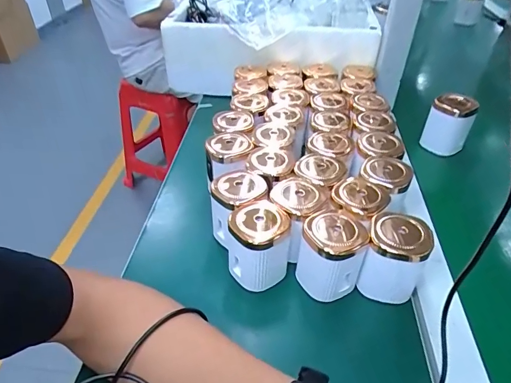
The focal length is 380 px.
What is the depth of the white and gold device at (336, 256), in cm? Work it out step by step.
Edge pixels: (331, 210), (331, 302)
True size ≈ 9.0 cm
Apparent size = 302 - 210 = 92 px
Distance from the camera = focal length × true size / apparent size = 380 × 9.0 / 92 = 37.2 cm
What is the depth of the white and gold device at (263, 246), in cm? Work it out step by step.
Edge pixels: (259, 200), (259, 292)
True size ≈ 9.1 cm
Apparent size = 292 - 200 = 92 px
Distance from the camera = focal length × true size / apparent size = 380 × 9.1 / 92 = 37.6 cm
